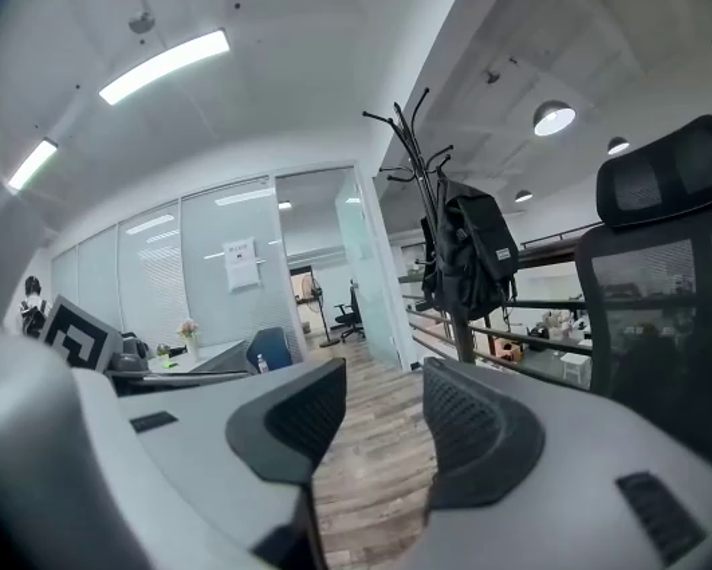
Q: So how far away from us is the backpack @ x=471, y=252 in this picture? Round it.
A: 0.5 meters
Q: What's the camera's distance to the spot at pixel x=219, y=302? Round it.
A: 1.9 meters
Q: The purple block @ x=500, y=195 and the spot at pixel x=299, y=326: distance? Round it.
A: Not in the image
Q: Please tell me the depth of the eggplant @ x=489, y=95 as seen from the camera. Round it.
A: Eggplant not visible
